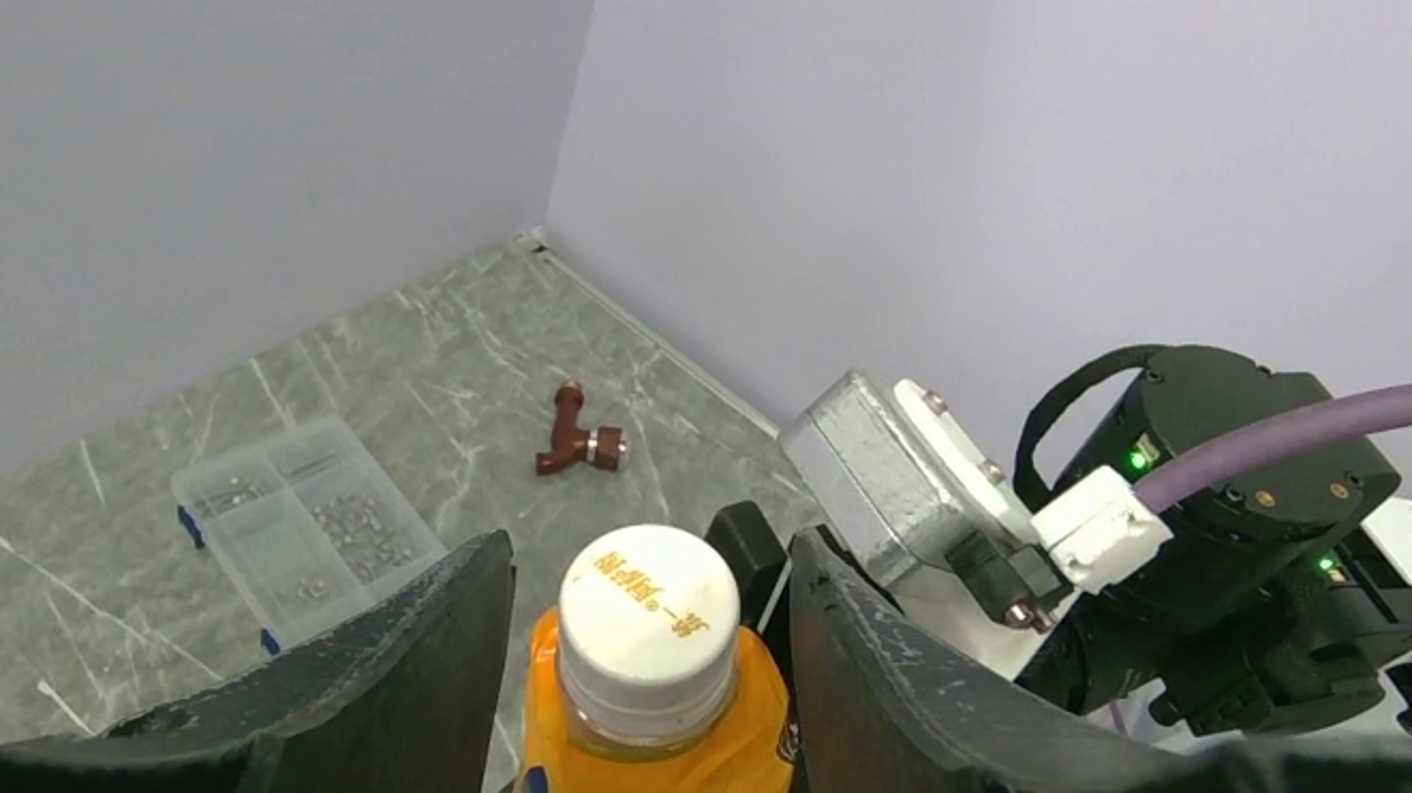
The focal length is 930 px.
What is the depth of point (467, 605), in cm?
11.9
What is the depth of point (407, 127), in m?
0.785
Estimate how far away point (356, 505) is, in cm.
71.3
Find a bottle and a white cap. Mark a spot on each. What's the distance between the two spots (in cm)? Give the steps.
Bottle: pixel (655, 762), depth ≈ 15.6 cm
White cap: pixel (649, 601), depth ≈ 13.9 cm
Difference in the image plane ≈ 3.0 cm
Depth difference = 15.6 − 13.9 = 1.7 cm
Straight-line distance = √(difference in the image plane² + depth difference²) = √(3.0² + 1.7²) = 3.4 cm
